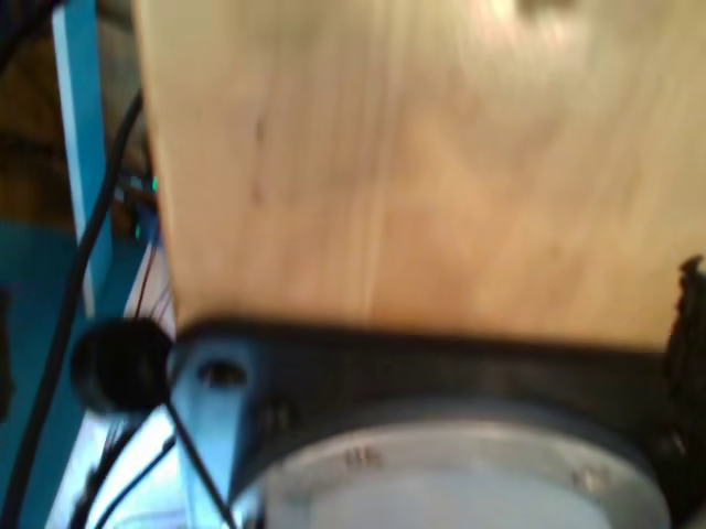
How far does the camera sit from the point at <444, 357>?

The camera is 0.149 metres from the point at <444, 357>.

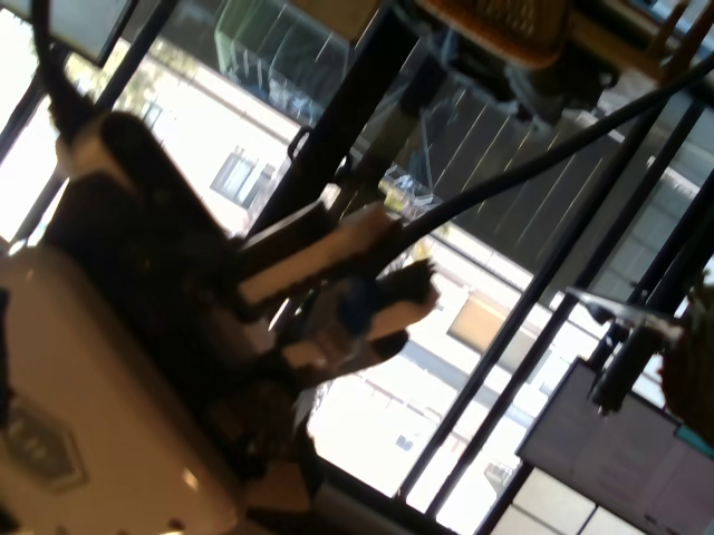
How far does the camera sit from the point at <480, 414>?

The camera is 2.614 metres from the point at <480, 414>.

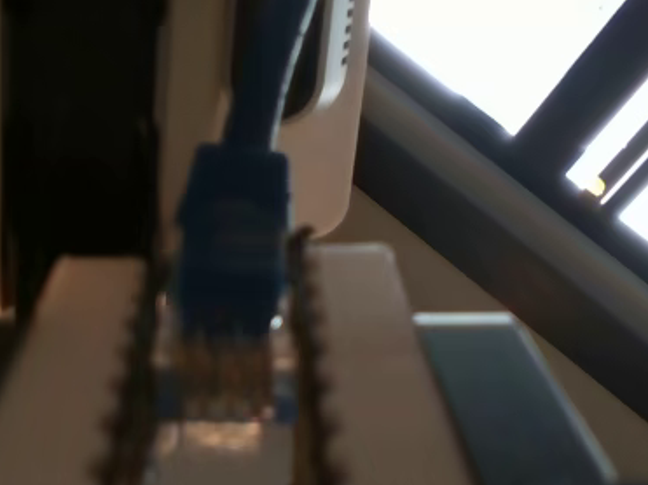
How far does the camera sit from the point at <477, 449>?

The camera is 0.087 metres from the point at <477, 449>.

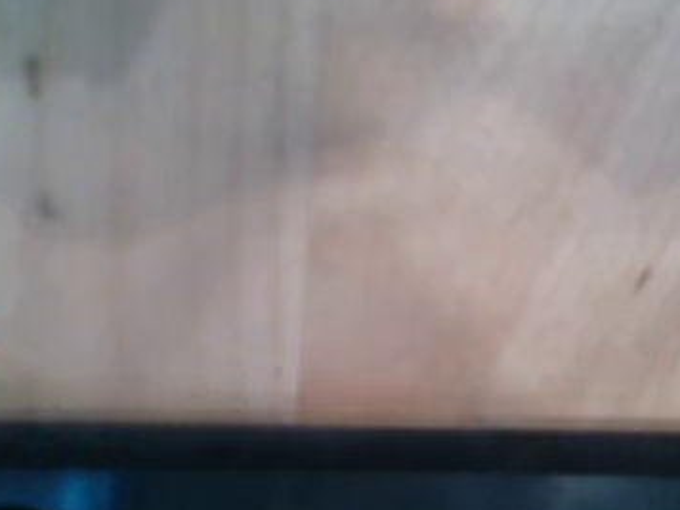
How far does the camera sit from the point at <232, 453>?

The camera is 0.133 metres from the point at <232, 453>.

